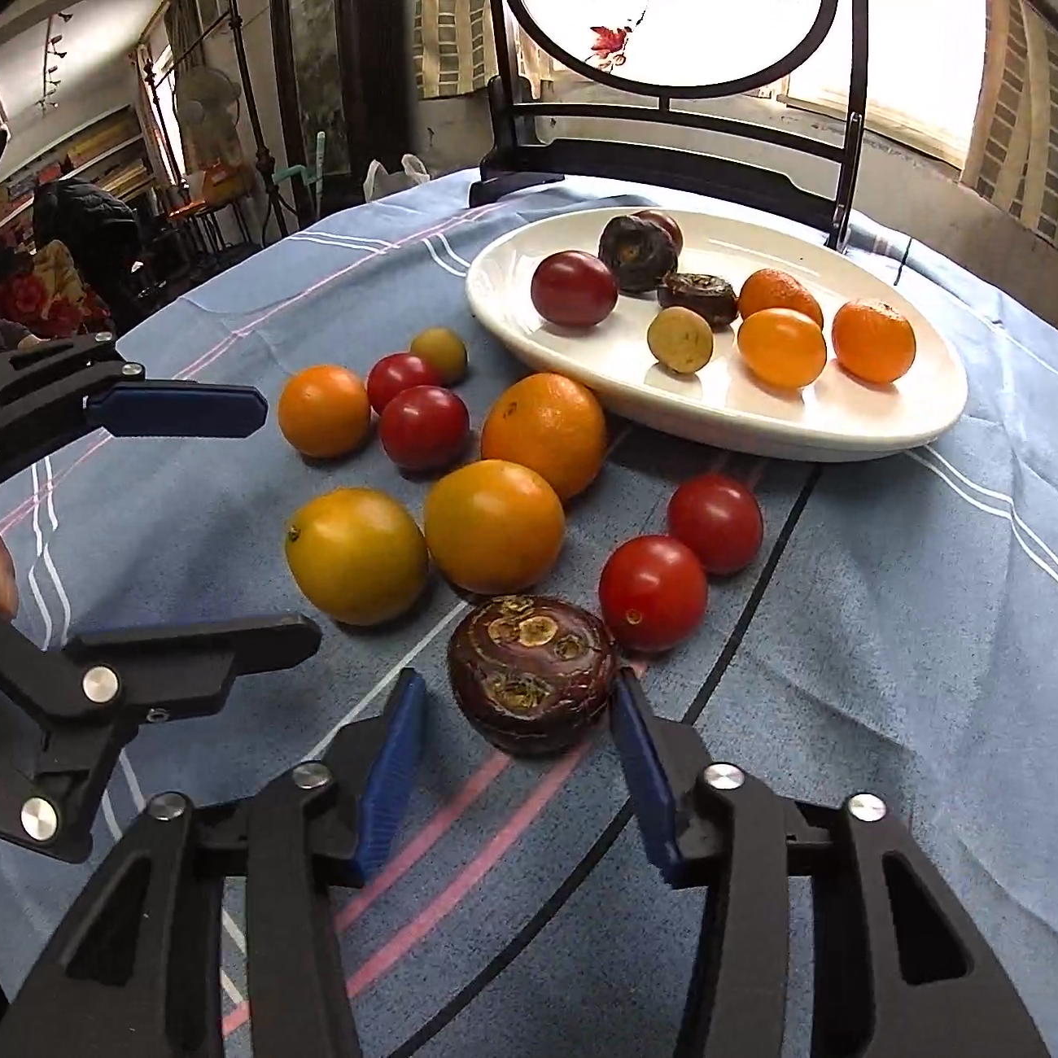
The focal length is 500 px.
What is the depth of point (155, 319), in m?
0.330
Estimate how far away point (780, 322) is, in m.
0.168
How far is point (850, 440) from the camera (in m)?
0.127
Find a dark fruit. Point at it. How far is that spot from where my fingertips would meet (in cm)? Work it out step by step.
Where the fingertips would meet: pixel (523, 692), depth ≈ 12.9 cm
Dark fruit: pixel (533, 674), depth ≈ 10.9 cm
Ahead = object depth − fingertip depth = 10.9 − 12.9 = -2.0 cm
Right of the fingertips ≈ 0.2 cm
Down from the fingertips ≈ -1.0 cm
Distance = √(ahead² + right² + down²) = √((-2.0)² + 0.2² + (-1.0)²) = 2.2 cm
